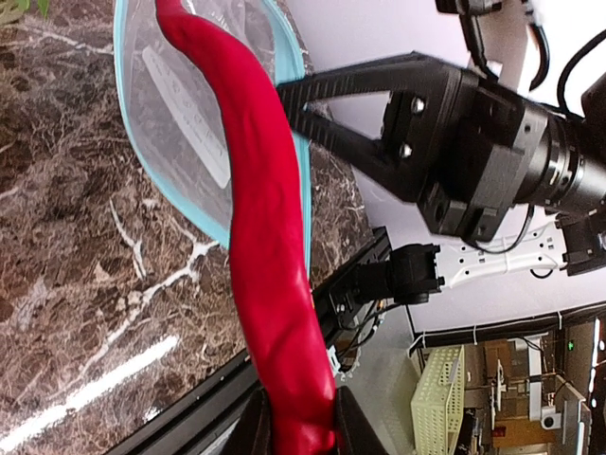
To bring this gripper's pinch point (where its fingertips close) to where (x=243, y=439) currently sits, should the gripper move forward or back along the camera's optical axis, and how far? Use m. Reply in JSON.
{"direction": "back", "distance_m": 0.029}

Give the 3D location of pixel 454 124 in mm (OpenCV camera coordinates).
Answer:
(66, -43, 119)

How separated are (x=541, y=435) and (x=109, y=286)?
537.6 centimetres

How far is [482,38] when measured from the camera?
110mm

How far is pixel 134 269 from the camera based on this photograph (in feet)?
0.804

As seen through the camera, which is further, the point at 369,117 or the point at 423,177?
the point at 369,117

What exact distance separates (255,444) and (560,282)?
2.387ft

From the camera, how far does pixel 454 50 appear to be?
52.9cm

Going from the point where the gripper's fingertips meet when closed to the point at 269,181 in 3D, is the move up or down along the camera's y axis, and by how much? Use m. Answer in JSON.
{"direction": "up", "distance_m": 0.067}

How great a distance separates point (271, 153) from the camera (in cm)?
9.0

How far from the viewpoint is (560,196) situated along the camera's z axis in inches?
5.20

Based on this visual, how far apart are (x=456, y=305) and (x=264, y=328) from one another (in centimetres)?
70.3

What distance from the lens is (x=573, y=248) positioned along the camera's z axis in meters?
0.326

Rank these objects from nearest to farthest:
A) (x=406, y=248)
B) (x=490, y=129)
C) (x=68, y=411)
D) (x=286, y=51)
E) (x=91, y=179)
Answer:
(x=490, y=129) < (x=286, y=51) < (x=68, y=411) < (x=91, y=179) < (x=406, y=248)

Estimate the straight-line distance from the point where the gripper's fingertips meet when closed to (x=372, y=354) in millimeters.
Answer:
493

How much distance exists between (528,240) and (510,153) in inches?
14.37

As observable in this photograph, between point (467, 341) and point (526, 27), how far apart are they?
716 mm

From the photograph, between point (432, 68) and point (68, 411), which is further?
point (68, 411)

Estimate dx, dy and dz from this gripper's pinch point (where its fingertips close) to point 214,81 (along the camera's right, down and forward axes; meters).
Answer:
(-0.029, -0.103, 0.005)

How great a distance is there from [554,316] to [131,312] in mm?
756

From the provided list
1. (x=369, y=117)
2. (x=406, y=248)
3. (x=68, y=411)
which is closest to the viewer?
(x=68, y=411)

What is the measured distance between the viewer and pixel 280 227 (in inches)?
3.40

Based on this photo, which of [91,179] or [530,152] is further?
[91,179]

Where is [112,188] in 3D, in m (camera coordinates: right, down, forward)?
(-0.153, -0.034, 0.242)

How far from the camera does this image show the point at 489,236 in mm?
119

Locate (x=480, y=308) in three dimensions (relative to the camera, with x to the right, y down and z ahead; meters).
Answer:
(0.414, 0.178, 0.629)

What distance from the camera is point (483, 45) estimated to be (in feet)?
0.367
